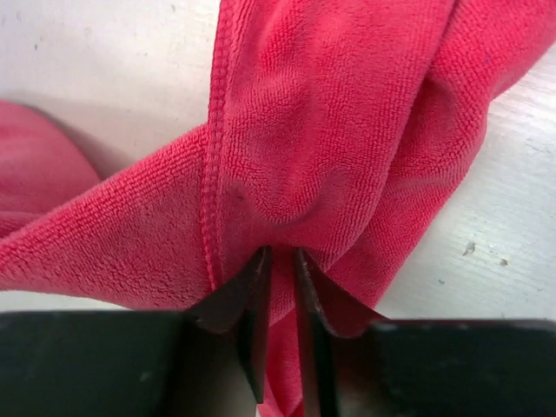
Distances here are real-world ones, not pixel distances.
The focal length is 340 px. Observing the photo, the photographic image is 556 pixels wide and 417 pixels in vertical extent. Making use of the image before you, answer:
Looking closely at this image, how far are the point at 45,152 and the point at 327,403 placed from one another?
7.40 inches

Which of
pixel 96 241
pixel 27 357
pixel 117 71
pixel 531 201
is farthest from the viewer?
pixel 117 71

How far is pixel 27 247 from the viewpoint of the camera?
0.106 metres

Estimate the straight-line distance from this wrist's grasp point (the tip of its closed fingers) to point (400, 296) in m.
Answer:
0.065

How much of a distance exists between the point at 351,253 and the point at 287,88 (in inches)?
2.91

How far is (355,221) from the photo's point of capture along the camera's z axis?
134mm

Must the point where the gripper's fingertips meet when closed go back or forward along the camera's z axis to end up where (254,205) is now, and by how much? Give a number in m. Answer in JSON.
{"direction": "back", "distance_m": 0.021}

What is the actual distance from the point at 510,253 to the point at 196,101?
16.2cm

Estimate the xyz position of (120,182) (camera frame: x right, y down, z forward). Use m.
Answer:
(-0.054, -0.010, 0.111)

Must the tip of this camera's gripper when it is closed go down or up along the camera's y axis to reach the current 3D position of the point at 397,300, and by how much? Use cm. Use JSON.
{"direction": "down", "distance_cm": 2.5}

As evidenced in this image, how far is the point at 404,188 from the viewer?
13.8cm

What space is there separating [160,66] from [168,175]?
0.089m

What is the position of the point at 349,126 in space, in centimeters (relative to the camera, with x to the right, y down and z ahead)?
(2.3, -3.1, 12.2)

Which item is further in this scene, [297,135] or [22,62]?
[22,62]

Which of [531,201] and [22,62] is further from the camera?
[22,62]

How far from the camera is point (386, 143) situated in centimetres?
12.3

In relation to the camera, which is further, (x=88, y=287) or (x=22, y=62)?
(x=22, y=62)

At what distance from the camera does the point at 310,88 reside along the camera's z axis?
12.2cm

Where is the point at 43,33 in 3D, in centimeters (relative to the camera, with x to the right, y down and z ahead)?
(-13.5, -10.1, 18.9)

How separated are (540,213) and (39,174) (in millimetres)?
231

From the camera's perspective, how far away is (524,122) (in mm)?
131

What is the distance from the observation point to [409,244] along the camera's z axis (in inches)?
5.77

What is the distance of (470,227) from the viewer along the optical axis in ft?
0.487

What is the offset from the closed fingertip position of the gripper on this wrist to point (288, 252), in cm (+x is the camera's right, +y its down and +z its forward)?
(0.3, -0.2, -0.8)

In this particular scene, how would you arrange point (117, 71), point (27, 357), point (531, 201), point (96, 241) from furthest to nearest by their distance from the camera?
point (117, 71) > point (531, 201) > point (96, 241) > point (27, 357)

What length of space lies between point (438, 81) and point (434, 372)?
11.3 cm

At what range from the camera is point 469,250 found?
0.151 m
